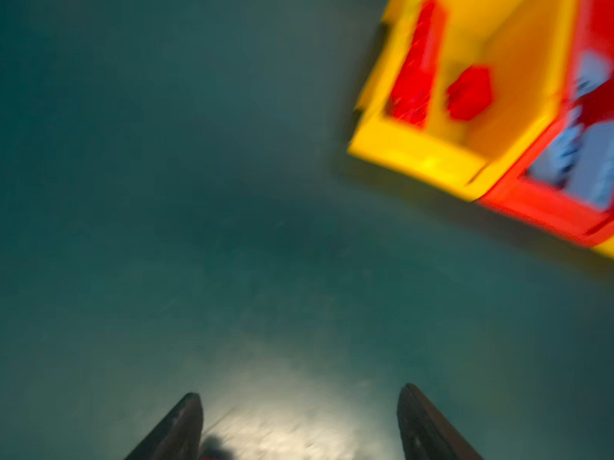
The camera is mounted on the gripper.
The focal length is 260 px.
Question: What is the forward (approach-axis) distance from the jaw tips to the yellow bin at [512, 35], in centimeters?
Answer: Around 21.3 centimeters to go.

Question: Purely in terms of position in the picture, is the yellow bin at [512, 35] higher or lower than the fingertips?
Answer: In the picture, the yellow bin at [512, 35] appears higher than the fingertips.

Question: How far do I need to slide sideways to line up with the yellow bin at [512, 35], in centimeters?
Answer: Looks like 19.1 centimeters to the right.

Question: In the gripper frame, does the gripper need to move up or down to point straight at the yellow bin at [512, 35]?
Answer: Move the gripper up.

